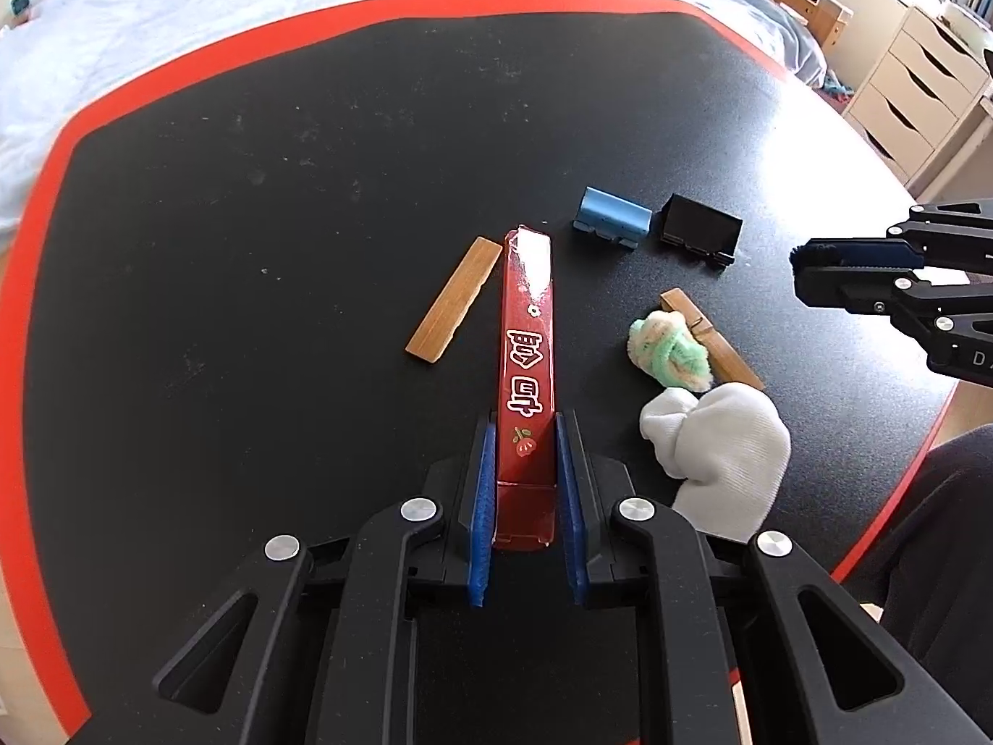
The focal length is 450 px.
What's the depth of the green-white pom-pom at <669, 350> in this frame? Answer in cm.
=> roughly 16.0 centimeters
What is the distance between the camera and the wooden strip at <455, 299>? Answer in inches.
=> roughly 6.7 inches
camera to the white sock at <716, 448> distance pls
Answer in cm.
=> roughly 12.0 centimeters
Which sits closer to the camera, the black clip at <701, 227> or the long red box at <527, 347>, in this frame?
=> the long red box
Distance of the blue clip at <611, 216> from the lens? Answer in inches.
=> roughly 7.3 inches
